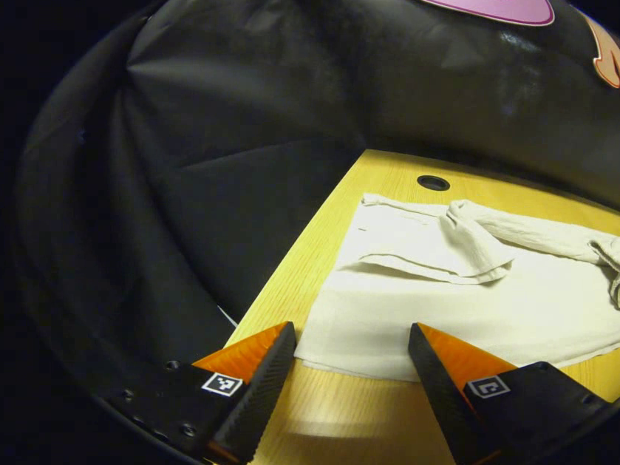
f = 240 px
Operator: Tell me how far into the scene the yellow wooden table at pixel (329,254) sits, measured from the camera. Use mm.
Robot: ~231 mm
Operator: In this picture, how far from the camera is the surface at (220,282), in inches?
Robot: ~23.4 in
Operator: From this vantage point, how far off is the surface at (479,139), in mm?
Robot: ~303 mm
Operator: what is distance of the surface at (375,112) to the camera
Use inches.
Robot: ~14.2 in
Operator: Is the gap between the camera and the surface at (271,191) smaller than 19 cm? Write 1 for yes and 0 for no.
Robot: 0
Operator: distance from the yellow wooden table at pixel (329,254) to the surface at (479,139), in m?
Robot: ~0.349 m
